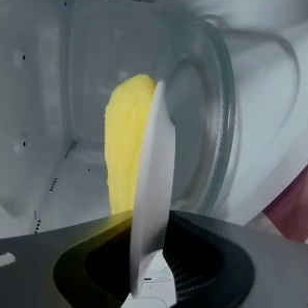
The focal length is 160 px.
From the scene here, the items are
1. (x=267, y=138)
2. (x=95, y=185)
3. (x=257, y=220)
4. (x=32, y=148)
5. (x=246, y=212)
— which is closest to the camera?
(x=267, y=138)

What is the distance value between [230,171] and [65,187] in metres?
0.270

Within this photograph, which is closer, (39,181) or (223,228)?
(223,228)

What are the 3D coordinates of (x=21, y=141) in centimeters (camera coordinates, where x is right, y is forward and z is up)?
(-18.4, 18.0, 1.2)

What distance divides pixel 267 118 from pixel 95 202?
0.263 metres

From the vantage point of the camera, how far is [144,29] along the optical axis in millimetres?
187

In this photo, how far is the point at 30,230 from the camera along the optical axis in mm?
194

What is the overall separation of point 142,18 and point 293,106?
22.4 cm

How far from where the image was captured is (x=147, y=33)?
19.3 centimetres

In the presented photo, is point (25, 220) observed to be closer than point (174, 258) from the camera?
No

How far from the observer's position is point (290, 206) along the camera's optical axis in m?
0.082

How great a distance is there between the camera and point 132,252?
0.269ft

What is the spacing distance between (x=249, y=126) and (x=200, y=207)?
68mm

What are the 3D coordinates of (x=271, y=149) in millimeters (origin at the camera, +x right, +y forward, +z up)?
(54, 62, 1)

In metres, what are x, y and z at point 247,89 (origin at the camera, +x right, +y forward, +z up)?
(0.049, 0.070, 0.033)

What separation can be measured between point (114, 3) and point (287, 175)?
9.96 inches

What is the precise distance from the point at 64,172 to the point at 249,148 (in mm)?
304

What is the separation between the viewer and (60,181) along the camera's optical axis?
265 mm

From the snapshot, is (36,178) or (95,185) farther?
(95,185)

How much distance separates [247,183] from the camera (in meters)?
0.075

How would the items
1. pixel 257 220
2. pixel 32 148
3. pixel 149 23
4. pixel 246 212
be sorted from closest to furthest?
pixel 246 212 < pixel 257 220 < pixel 149 23 < pixel 32 148

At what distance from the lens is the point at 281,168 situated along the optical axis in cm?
6.3

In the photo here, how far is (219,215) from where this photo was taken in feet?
0.308
